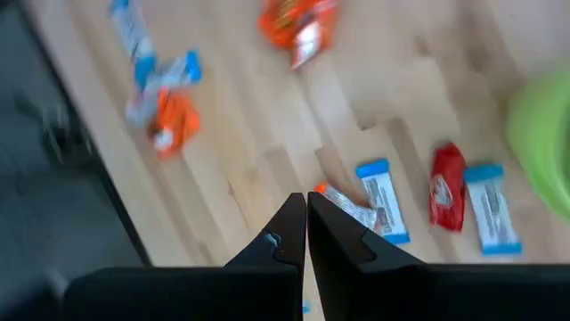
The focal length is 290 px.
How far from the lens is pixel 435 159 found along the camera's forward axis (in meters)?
0.283

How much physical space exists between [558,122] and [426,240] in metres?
0.179

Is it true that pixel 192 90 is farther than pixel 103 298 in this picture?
Yes

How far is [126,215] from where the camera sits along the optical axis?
0.440m

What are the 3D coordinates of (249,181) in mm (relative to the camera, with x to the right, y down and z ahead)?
(-42, 28, 364)

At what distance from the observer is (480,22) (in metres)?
0.258

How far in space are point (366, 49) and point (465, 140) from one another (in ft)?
0.433

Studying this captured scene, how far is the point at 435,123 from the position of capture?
286 millimetres

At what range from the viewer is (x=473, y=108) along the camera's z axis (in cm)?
27.3

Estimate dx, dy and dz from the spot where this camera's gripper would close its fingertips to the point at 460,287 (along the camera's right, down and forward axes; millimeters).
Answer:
(11, -3, -75)

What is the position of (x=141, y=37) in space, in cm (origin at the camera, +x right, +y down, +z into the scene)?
(-18.0, -15.3, 36.4)

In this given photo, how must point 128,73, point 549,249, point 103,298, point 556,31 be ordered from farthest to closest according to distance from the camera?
point 128,73 → point 549,249 → point 556,31 → point 103,298

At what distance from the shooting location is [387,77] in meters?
0.290

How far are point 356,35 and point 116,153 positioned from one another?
363 millimetres

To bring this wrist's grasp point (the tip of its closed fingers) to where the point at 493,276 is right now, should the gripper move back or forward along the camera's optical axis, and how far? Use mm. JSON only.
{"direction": "back", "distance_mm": 75}

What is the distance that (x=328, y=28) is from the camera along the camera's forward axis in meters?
0.284

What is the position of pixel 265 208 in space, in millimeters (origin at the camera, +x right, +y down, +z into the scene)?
(-22, 62, 364)

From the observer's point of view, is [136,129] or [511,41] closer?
[511,41]

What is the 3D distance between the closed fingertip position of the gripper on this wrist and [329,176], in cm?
22.5

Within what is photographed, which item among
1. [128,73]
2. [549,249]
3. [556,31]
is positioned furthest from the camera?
[128,73]

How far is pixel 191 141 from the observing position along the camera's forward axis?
0.377 metres

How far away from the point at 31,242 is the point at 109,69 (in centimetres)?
49.1

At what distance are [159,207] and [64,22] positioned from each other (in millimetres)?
290

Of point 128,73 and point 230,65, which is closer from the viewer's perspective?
point 230,65

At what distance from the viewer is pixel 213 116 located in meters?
0.360

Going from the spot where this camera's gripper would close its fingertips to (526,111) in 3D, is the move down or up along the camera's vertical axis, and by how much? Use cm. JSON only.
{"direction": "up", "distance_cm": 5.2}

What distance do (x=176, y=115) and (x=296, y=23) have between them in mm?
182
